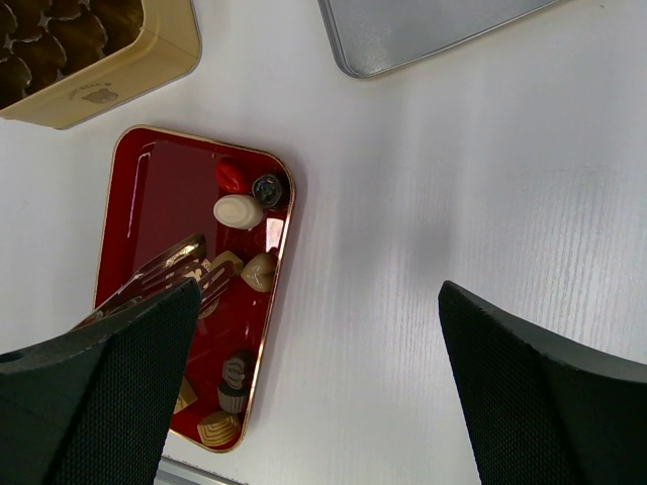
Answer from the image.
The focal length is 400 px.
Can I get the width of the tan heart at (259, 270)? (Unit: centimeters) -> 2.3 cm
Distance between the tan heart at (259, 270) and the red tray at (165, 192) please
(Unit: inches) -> 4.4 in
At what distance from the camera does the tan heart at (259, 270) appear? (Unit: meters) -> 0.294 m
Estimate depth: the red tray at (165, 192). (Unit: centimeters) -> 33.0 cm
